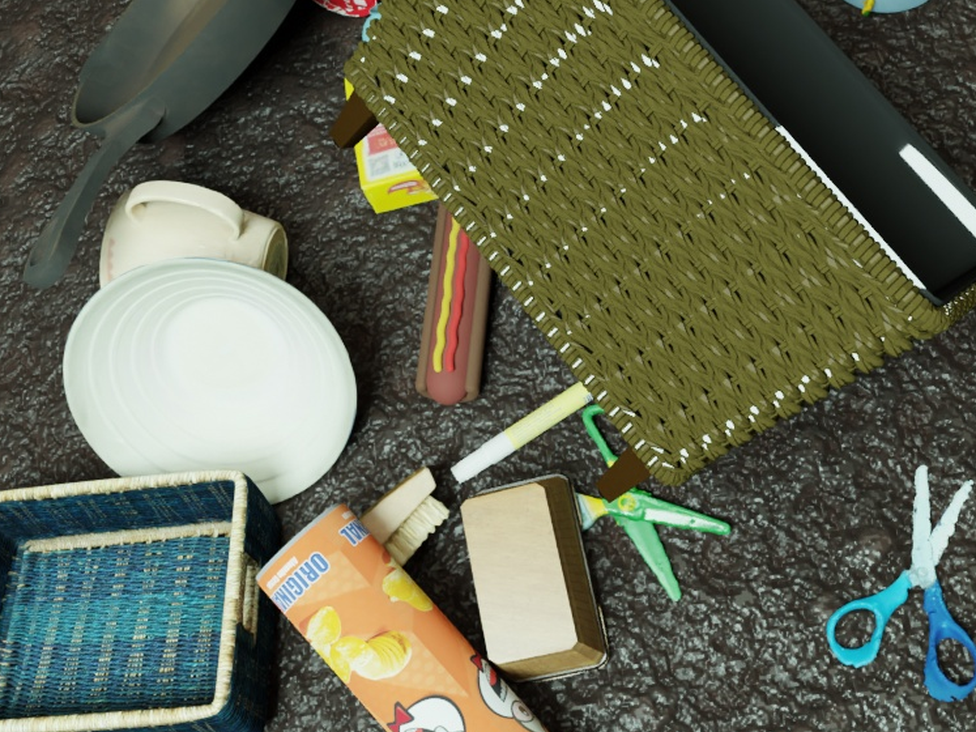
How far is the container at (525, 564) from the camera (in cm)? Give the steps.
Edge pixels: (514, 483), (553, 678)
Real span across the view ≈ 11.1 cm
Span in the image = √((553 - 514)² + (678 - 483)²) = 199 px
Focal length ≈ 1200 px
Depth = focal length × real span / span in the image = 1200 × 11.1 / 199 = 66.9 cm
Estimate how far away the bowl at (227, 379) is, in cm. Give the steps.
Edge pixels: (64, 382), (356, 384)
Real span across the view ≈ 18.2 cm
Span in the image = √((356 - 64)² + (384 - 382)²) = 292 px
Depth = focal length × real span / span in the image = 1200 × 18.2 / 292 = 74.8 cm
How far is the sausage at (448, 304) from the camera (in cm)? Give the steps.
Edge pixels: (464, 230), (441, 404)
Real span across the view ≈ 11.3 cm
Span in the image = √((464 - 441)² + (404 - 230)²) = 176 px
Depth = focal length × real span / span in the image = 1200 × 11.3 / 176 = 77.0 cm
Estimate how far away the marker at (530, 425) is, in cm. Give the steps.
Edge pixels: (454, 477), (586, 390)
Real span across the view ≈ 9.7 cm
Span in the image = √((586 - 454)² + (477 - 390)²) = 158 px
Depth = focal length × real span / span in the image = 1200 × 9.7 / 158 = 73.7 cm
